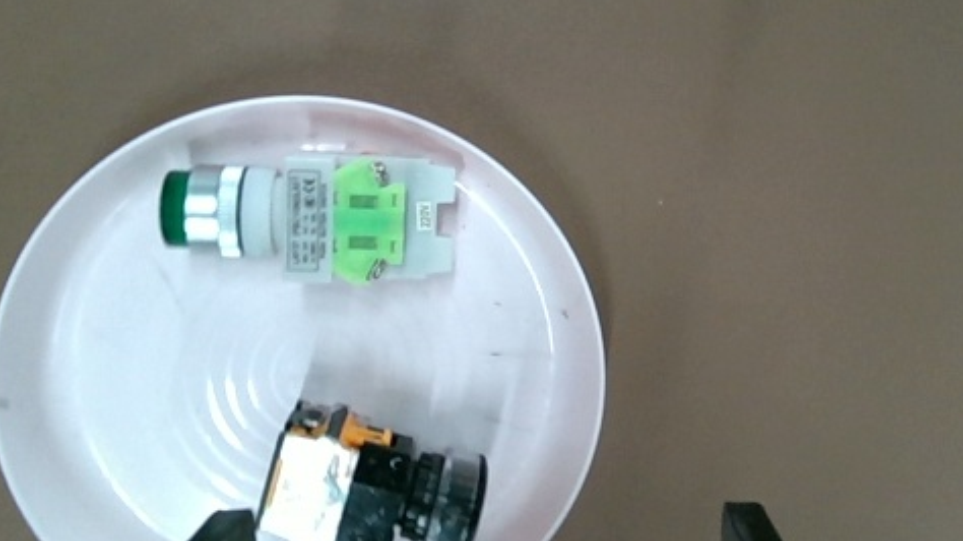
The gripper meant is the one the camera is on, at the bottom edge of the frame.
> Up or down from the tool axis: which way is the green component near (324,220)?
up
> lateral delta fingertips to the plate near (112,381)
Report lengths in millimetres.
left: 127 millimetres
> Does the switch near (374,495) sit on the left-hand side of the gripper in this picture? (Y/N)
Y
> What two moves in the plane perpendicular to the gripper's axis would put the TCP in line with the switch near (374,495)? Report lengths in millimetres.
left: 42 millimetres, down: 28 millimetres
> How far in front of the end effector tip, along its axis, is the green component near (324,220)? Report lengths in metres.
approximately 0.063 metres
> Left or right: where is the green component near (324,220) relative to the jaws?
left
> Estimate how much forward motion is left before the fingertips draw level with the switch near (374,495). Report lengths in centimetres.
approximately 7.7 centimetres
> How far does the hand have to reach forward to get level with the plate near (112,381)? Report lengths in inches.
approximately 3.4 inches
